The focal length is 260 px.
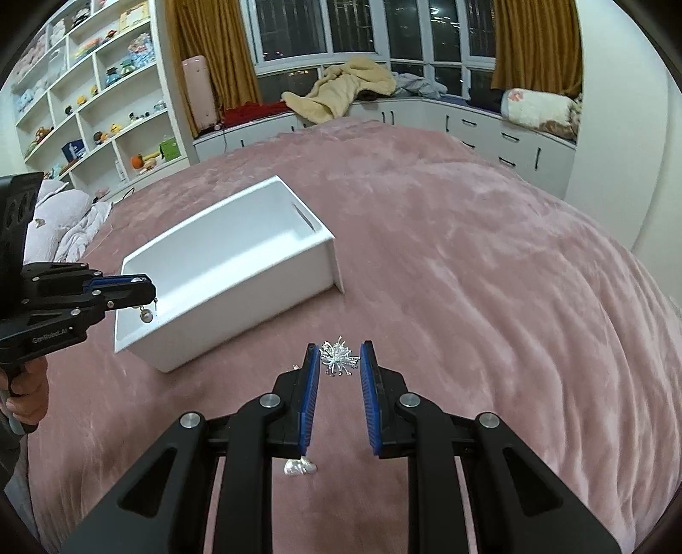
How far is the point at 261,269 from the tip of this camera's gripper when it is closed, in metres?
0.158

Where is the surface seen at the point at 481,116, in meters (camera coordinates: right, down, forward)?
(0.912, -1.084, 1.267)

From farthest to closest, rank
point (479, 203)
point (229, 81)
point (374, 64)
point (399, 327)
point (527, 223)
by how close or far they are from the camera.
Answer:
1. point (374, 64)
2. point (229, 81)
3. point (479, 203)
4. point (527, 223)
5. point (399, 327)

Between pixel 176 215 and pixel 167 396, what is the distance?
0.450 meters

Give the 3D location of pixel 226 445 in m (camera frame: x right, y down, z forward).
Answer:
(-0.035, 0.050, 0.063)

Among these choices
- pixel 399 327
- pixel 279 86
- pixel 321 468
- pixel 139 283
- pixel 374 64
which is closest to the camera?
pixel 139 283

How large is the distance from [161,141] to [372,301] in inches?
57.86

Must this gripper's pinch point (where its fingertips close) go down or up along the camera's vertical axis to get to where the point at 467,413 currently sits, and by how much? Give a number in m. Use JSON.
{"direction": "down", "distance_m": 0.087}

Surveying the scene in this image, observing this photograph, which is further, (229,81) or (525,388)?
(229,81)

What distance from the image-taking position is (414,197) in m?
0.480

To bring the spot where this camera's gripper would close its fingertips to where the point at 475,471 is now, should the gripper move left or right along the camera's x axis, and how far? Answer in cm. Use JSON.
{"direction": "right", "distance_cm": 3.8}

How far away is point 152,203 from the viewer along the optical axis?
0.806m

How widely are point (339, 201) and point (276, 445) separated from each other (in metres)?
0.468

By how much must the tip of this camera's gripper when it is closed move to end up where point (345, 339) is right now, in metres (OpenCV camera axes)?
(0.004, 0.027, 0.163)

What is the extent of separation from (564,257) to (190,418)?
488mm

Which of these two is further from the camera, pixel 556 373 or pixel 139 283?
pixel 556 373

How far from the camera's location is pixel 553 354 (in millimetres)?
217

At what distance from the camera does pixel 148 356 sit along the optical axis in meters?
0.250

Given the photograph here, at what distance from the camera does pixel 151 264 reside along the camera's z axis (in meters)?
0.337

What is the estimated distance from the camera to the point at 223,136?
4.524ft

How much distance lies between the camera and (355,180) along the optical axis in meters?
0.541

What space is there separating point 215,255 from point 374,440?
1.330ft

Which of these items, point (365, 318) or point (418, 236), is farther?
point (418, 236)

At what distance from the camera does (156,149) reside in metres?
1.042

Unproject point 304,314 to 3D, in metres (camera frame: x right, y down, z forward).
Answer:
(-0.047, 0.039, 0.328)

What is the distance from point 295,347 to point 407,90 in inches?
87.44

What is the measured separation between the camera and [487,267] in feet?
1.106
